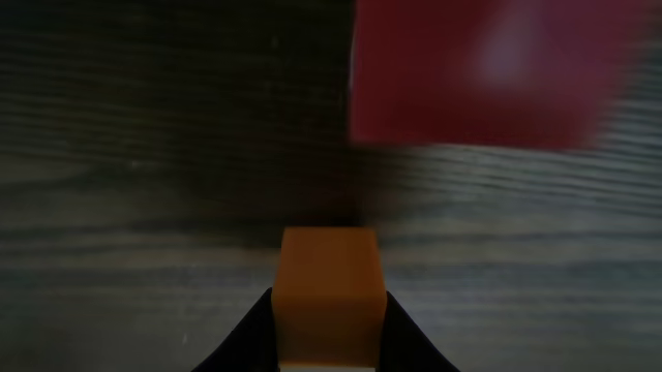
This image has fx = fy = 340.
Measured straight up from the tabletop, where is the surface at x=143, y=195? Approx. 0.0 cm.
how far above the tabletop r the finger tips Approx. 1.9 cm.
